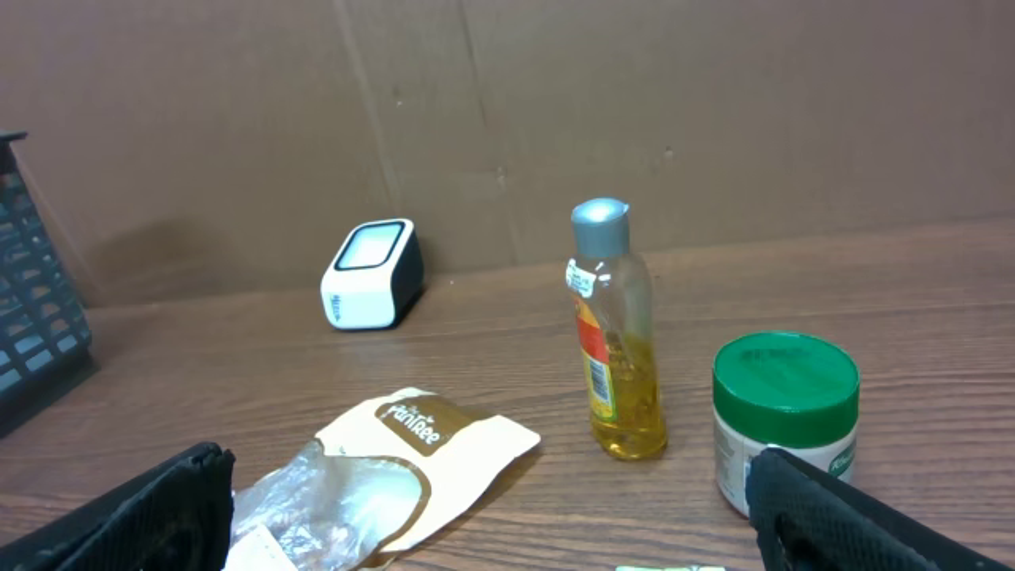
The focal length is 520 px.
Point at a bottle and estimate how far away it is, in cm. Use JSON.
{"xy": [608, 272], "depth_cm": 28.5}
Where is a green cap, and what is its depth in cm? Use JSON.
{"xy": [784, 373], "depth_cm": 25.3}
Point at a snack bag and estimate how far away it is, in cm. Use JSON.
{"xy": [400, 465], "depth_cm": 34.3}
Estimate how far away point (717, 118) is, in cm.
53.4
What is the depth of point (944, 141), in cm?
49.7
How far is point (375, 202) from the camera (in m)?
0.67
